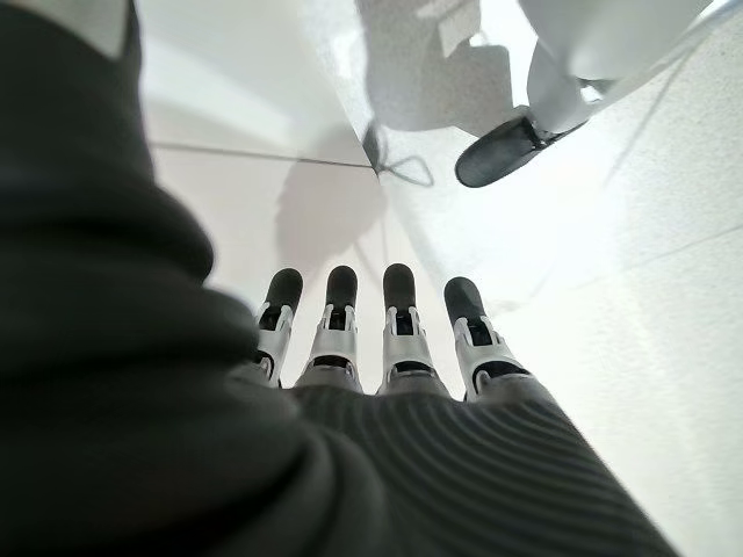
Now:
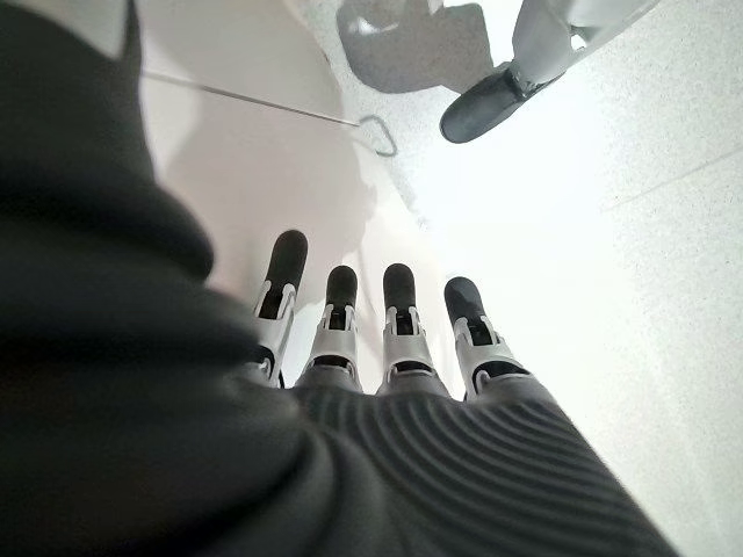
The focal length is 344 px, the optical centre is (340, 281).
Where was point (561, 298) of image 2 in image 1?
[579, 357]
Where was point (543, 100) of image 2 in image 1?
[561, 150]
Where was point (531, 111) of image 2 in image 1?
[548, 160]
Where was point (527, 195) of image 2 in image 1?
[544, 245]
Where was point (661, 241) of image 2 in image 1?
[692, 304]
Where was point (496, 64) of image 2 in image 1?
[515, 108]
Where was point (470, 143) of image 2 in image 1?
[486, 188]
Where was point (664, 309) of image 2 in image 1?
[695, 378]
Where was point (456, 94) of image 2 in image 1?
[473, 138]
